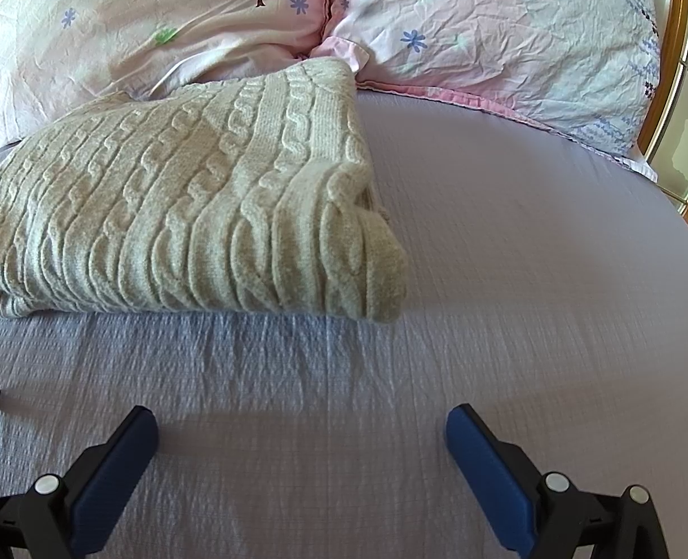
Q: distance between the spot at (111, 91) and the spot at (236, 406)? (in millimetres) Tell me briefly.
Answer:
About 360 millimetres, straight-line.
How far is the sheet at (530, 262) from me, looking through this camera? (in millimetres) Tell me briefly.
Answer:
Approximately 180 millimetres.
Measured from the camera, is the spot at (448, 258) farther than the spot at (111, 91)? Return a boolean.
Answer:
False
